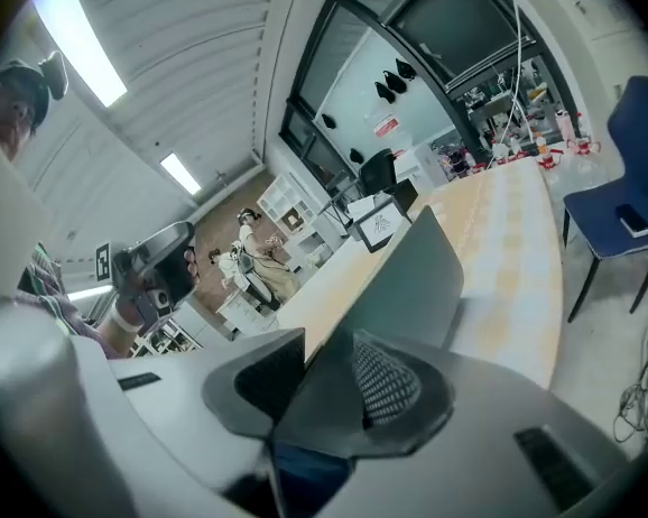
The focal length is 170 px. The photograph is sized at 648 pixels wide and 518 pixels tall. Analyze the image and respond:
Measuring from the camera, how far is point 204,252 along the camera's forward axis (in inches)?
145.14

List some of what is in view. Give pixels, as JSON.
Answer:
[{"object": "grey cover", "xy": [401, 280]}]

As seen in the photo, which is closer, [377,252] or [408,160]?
[377,252]

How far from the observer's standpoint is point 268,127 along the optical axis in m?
2.567

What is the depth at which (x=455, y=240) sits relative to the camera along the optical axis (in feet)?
0.936

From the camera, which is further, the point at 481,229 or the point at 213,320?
the point at 213,320

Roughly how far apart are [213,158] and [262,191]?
5.129ft

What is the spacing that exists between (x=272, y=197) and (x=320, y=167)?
4.266 feet

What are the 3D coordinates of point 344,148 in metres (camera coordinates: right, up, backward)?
(0.304, 1.661, -2.240)

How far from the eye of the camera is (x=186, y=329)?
2.806 m

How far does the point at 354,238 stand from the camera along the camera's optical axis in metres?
0.690

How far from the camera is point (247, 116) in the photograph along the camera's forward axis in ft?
7.268

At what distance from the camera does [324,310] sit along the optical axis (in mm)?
449

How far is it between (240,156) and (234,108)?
150.7 cm

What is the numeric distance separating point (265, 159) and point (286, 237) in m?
2.036

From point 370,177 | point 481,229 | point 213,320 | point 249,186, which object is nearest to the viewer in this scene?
point 481,229

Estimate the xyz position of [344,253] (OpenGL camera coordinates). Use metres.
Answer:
(0.084, 0.020, -0.681)

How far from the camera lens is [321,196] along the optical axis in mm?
3430
